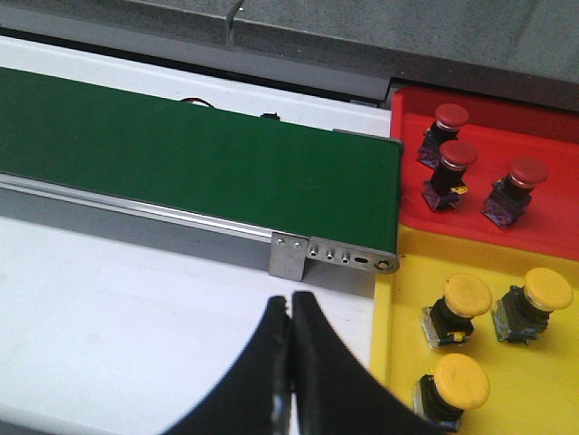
Looking at a transparency of this image from the side where it reads correctly, is the yellow button at (x=461, y=381) to the right or left? right
Turning the image 90 degrees clockwise, in which half would the yellow button at (x=461, y=381) land, bottom or top? bottom
Should a rope on the yellow tray at (x=534, y=399) be pulled rightwards to centre it in the frame? no
